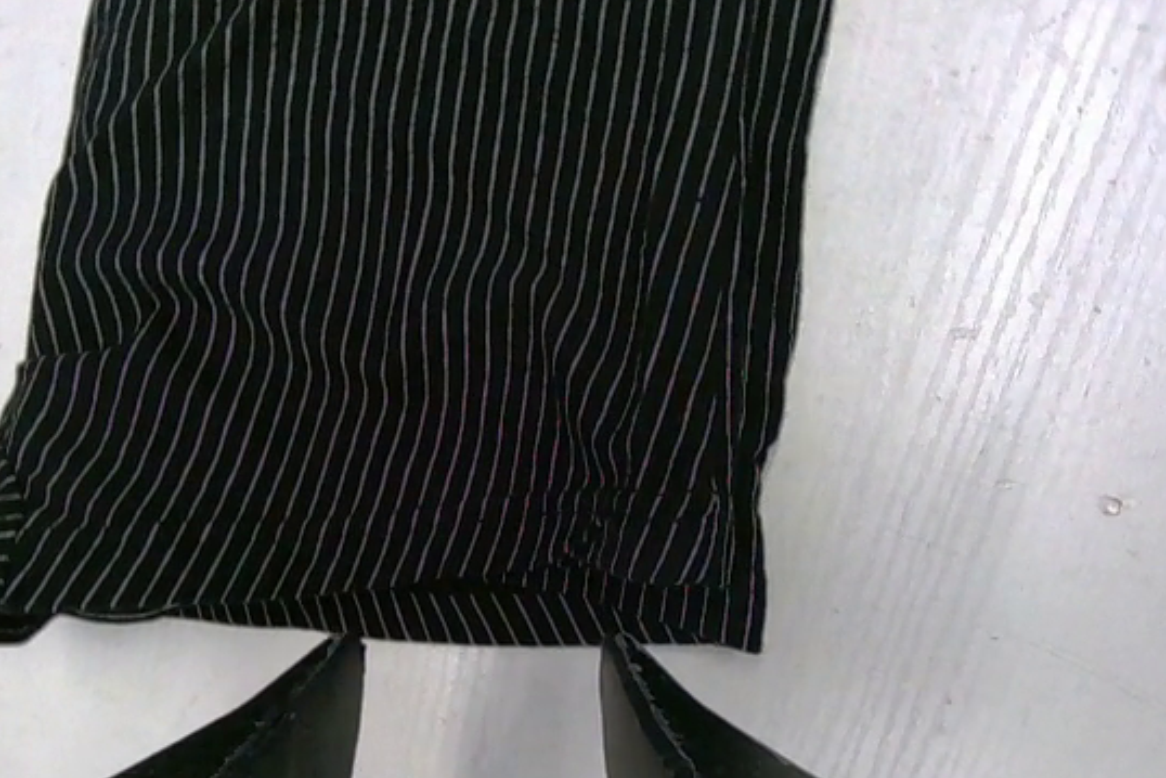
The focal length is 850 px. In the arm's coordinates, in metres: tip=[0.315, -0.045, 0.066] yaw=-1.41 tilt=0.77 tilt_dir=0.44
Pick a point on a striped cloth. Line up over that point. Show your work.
Striped cloth: at (415, 306)
Where the gripper would land: (552, 589)
Gap right in the picture ≈ -0.031 m
Gap up in the picture ≈ 0.065 m
Picture right, in the arm's axes = (cos(yaw), sin(yaw)) = (cos(-1.41), sin(-1.41)) = (0.160, -0.987)
Picture up, in the arm's axes = (-sin(yaw), cos(yaw)) = (0.987, 0.160)
Move = gap right * picture right + gap up * picture up = -0.031 * (0.160, -0.987) + 0.065 * (0.987, 0.160) = (0.059, 0.041) m
Goal = tip + move = (0.315, -0.045) + (0.059, 0.041) = (0.374, -0.004) m
Distance to move = sqrt(0.059^2 + 0.041^2) = 0.072 m
Already lined up (within 0.02 m)? 0.072 >= 0.02, so no
